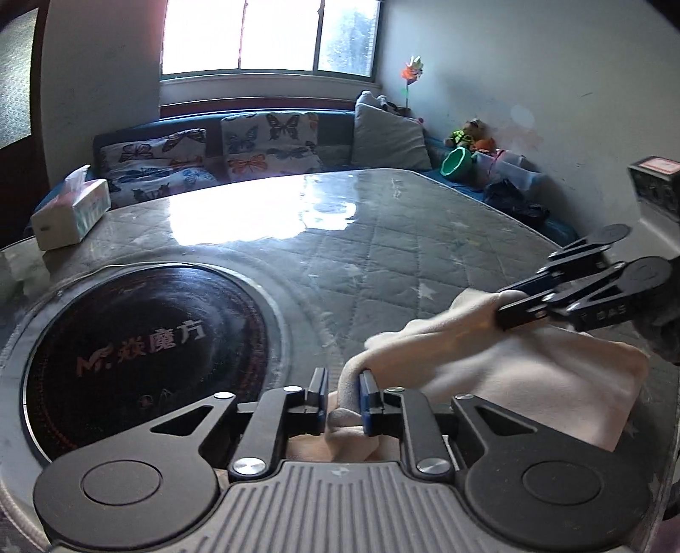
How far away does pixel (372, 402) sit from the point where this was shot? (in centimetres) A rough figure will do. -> around 11cm
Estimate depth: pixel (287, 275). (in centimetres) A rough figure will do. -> around 30cm
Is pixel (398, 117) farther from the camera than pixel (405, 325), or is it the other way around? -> pixel (398, 117)
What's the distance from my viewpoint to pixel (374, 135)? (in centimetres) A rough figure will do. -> around 200cm
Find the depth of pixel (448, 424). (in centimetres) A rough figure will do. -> around 9cm
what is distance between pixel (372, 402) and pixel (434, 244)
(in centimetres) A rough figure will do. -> around 31cm
